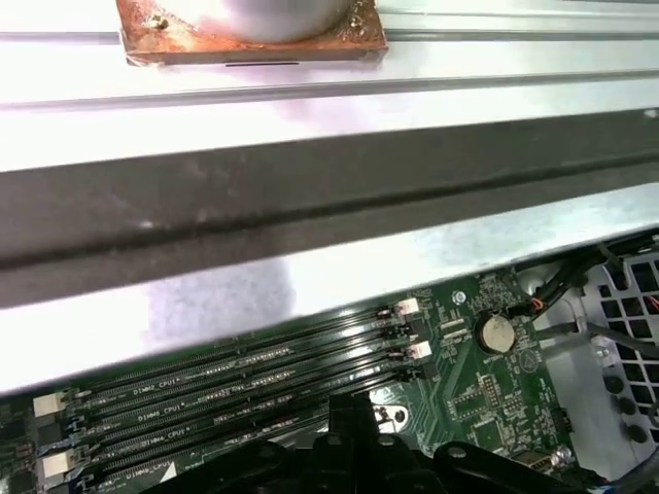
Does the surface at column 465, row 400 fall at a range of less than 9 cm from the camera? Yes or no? No.
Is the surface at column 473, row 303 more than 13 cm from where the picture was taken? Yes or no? Yes.
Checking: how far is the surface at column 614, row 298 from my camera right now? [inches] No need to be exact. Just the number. 10
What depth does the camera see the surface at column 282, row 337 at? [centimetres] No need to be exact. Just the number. 19
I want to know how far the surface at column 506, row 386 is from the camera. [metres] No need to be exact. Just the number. 0.22
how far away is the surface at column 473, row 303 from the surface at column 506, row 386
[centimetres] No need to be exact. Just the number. 5
